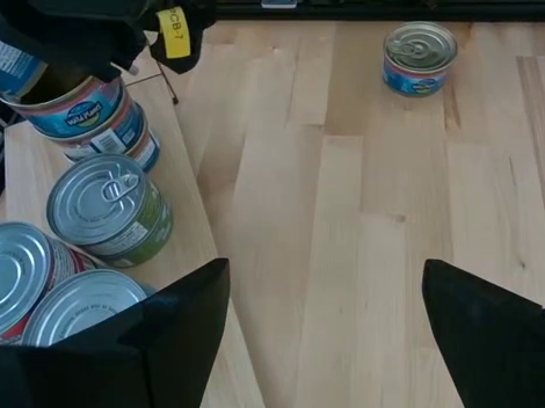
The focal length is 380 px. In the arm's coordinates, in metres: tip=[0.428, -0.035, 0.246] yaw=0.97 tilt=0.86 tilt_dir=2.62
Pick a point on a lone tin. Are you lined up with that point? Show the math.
Lone tin: at (419, 58)
Going straight down, the gripper lands at: (332, 371)
Error right in the picture ~ 0.116 m
Error up in the picture ~ 0.328 m
Picture right, in the arm's axes = (cos(yaw), sin(yaw)) = (cos(0.97), sin(0.97)) = (0.565, 0.825)
Picture up, in the arm's axes = (-sin(yaw), cos(yaw)) = (-0.825, 0.565)
Move = error right * picture right + error up * picture up = 0.116 * (0.565, 0.825) + 0.328 * (-0.825, 0.565) = (-0.205, 0.281) m
Target = tip + move = (0.428, -0.035) + (-0.205, 0.281) = (0.223, 0.246) m
Distance to move = sqrt((-0.205)**2 + 0.281**2) = 0.348 m
Lined up (within 0.02 m)? 0.348 >= 0.02, so no
